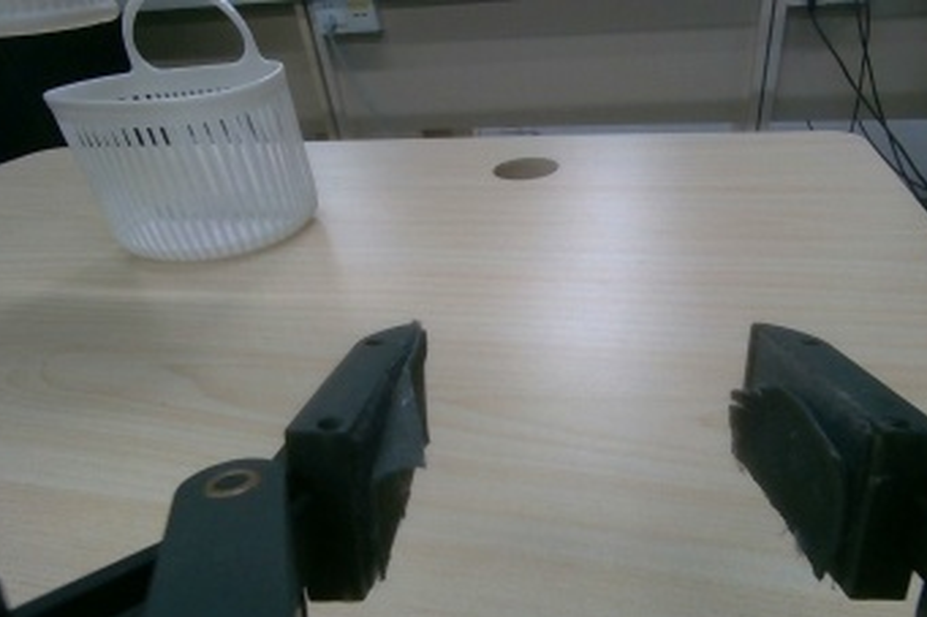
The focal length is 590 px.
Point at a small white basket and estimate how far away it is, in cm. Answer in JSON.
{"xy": [183, 134], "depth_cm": 31.0}
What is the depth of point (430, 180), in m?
0.435
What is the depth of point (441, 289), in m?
0.303
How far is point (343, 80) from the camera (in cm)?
171.7
